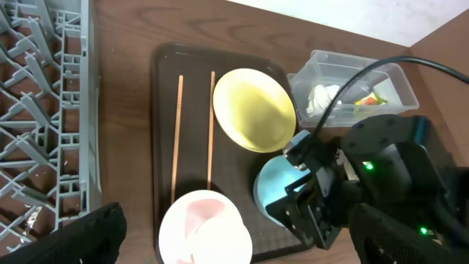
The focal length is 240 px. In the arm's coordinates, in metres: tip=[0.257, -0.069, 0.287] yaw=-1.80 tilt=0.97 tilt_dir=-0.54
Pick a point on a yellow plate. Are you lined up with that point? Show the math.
Yellow plate: at (253, 105)
Spot straight below the gripper: (150, 236)
Gap right in the picture ~ 0.162 m
Gap up in the picture ~ 0.250 m
Picture right, in the arm's axes = (cos(yaw), sin(yaw)) = (cos(-1.80), sin(-1.80)) = (-0.227, -0.974)
Picture up, in the arm's axes = (-sin(yaw), cos(yaw)) = (0.974, -0.227)
Move = gap right * picture right + gap up * picture up = 0.162 * (-0.227, -0.974) + 0.250 * (0.974, -0.227) = (0.207, -0.215) m
Target = tip + move = (0.257, -0.069) + (0.207, -0.215) = (0.464, -0.284) m
Distance to move = sqrt(0.207**2 + (-0.215)**2) = 0.298 m
Lined up (within 0.02 m)? 0.298 >= 0.02, so no
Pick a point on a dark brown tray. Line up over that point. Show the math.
Dark brown tray: at (178, 59)
Spot straight below the gripper: (150, 236)
Gap right in the picture ~ 0.001 m
Gap up in the picture ~ 0.314 m
Picture right, in the arm's axes = (cos(yaw), sin(yaw)) = (cos(-1.80), sin(-1.80)) = (-0.227, -0.974)
Picture up, in the arm's axes = (-sin(yaw), cos(yaw)) = (0.974, -0.227)
Move = gap right * picture right + gap up * picture up = 0.001 * (-0.227, -0.974) + 0.314 * (0.974, -0.227) = (0.306, -0.072) m
Target = tip + move = (0.257, -0.069) + (0.306, -0.072) = (0.563, -0.141) m
Distance to move = sqrt(0.306**2 + (-0.072)**2) = 0.314 m
Lined up already (within 0.02 m)? 0.314 >= 0.02, so no
